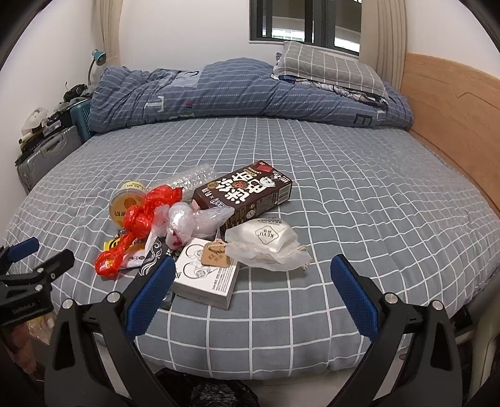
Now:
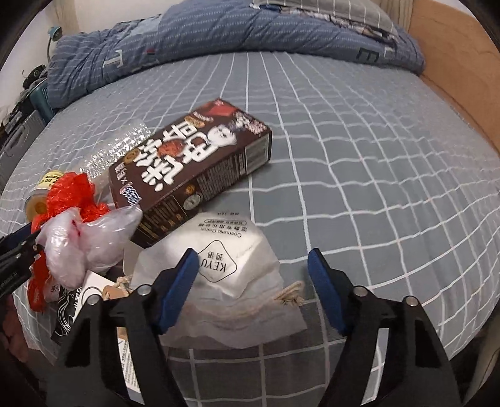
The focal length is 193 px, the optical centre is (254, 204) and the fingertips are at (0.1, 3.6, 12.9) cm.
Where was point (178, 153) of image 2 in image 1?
[245, 188]
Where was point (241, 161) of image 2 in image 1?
[276, 196]
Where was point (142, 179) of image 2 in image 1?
[225, 197]
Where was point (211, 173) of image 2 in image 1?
[263, 199]
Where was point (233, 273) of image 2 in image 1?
[276, 238]
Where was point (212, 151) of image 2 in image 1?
[264, 189]
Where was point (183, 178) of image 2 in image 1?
[250, 199]
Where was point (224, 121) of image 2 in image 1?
[267, 174]
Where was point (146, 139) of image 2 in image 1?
[220, 177]
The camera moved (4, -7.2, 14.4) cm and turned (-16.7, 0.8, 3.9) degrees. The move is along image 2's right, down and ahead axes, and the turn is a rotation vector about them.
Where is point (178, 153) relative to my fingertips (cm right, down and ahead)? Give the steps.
Match in image 1: (245, 188)
Lens distortion: too large to triangulate
Estimated depth: about 15.3 cm
Right of the camera: about -6.6 cm
Down from the camera: about -4.3 cm
Offset = (right, down, depth) - fingertips = (-6.6, -4.3, 15.3) - (0.1, 3.6, 12.9) = (-6.7, -7.9, 2.4) cm
Is that point where the fingertips would close? no
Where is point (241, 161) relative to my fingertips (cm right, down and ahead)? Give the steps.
Match in image 1: (276, 196)
Lens distortion: small
Corrected for the turn = (276, 196) rotated by (16.7, -0.8, -3.9) degrees = (272, 136)
Parallax in x = 272 - 241 = 31 px
Pixels from centre = 272 - 254 = 18 px
Depth = (focal length * move right - pixels from centre * move ahead) / parallax = (193 * 4 - 18 * 14.4) / 31 = (772 - 259.2) / 31 = 512.8 / 31 = 16.5 cm
Right of the camera = (x - centre x) * depth / focal length = (241 - 254) * 16.5 / 193 = -1.1 cm
Down from the camera = (y - centre y) * depth / focal length = (161 - 204) * 16.5 / 193 = -3.7 cm
Offset = (right, down, depth) - fingertips = (-1.1, -3.7, 16.5) - (0.1, 3.6, 12.9) = (-1.2, -7.3, 3.6) cm
Is that point where the fingertips would close? no
